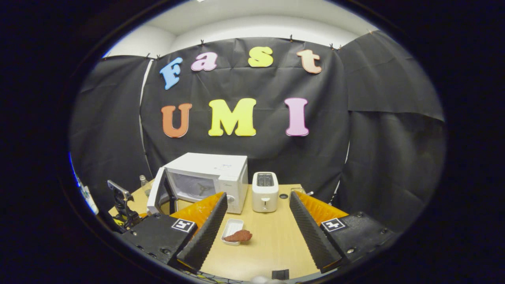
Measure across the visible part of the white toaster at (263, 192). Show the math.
True size ≈ 12.2 cm
Endpoints: (251, 192), (278, 192)
Size in the image = 278 - 251 = 27 px
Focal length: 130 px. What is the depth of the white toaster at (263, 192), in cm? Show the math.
Depth = focal length × true size / size in the image = 130 × 12.2 / 27 = 58.7 cm
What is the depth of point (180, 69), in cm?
75.8
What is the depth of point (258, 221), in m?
0.50
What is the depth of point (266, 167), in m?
0.94
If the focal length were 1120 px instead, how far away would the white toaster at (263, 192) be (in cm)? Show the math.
Depth = focal length × true size / size in the image = 1120 × 12.2 / 27 = 506.1 cm
